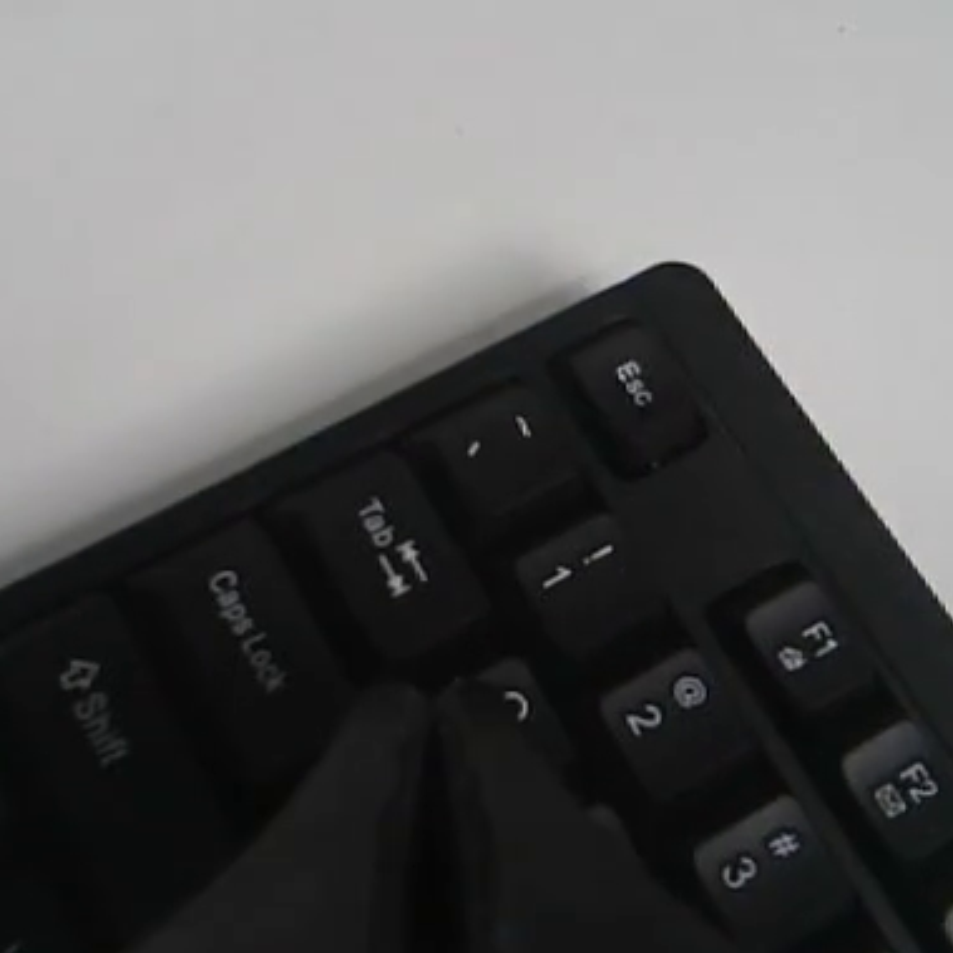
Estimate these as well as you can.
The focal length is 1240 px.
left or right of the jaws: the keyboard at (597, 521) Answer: My answer: right.
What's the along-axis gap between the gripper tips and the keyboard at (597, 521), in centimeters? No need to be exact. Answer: 4 cm ahead.
